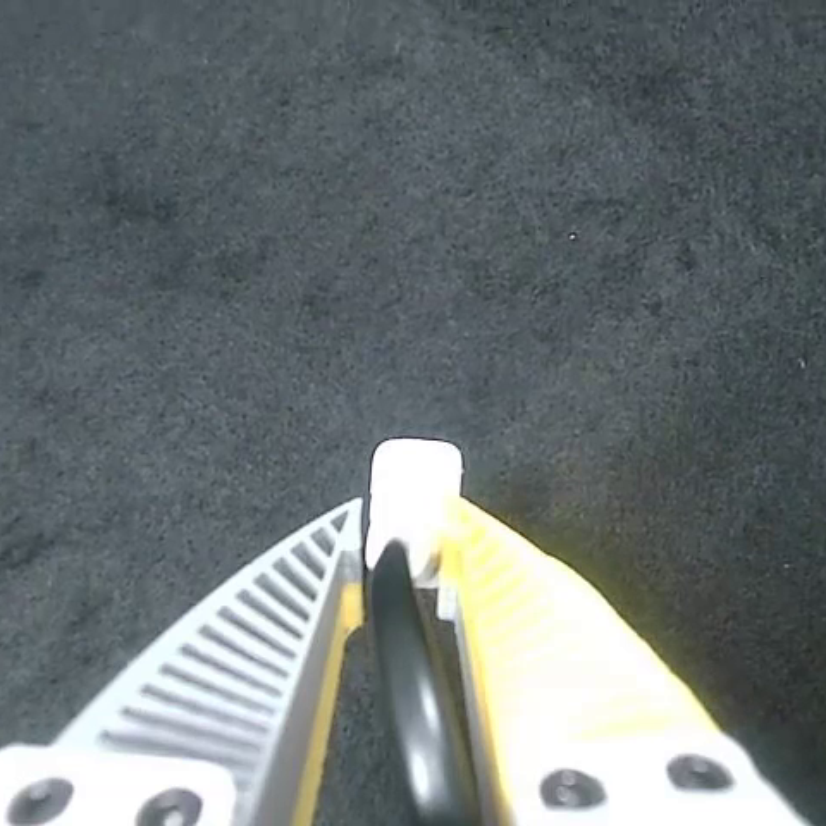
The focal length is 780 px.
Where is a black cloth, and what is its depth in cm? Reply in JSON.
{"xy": [616, 207], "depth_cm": 18.7}
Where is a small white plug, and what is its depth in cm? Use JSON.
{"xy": [413, 484], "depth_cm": 13.0}
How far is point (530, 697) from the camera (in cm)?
8.7
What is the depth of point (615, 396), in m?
0.179
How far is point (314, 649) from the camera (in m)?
0.098
